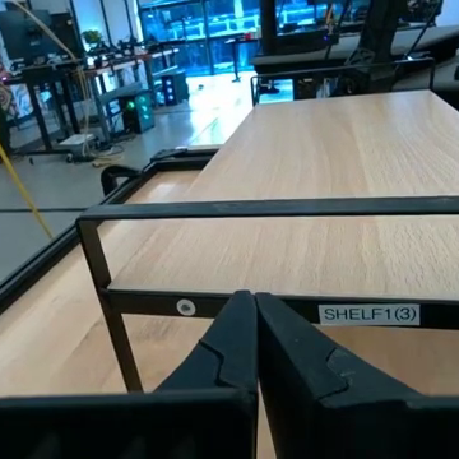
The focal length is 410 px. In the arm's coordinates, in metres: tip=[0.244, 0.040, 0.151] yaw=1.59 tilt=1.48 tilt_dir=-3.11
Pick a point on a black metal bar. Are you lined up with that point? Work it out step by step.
Black metal bar: at (444, 314)
Going straight down, the gripper lands at: (261, 380)
Error right in the picture ≈ 0.064 m
Error up in the picture ≈ 0.024 m
Picture right, in the arm's axes = (cos(yaw), sin(yaw)) = (cos(1.59), sin(1.59)) = (-0.019, 1.000)
Picture up, in the arm's axes = (-sin(yaw), cos(yaw)) = (-1.000, -0.019)
Move = error right × picture right + error up × picture up = 0.064 × (-0.019, 1.000) + 0.024 × (-1.000, -0.019) = (-0.025, 0.064) m
Target = tip + move = (0.244, 0.040) + (-0.025, 0.064) = (0.219, 0.104) m
Length of the move = √((-0.025)² + 0.064²) = 0.069 m
Lined up (within 0.02 m)? 0.069 ≥ 0.02, so no
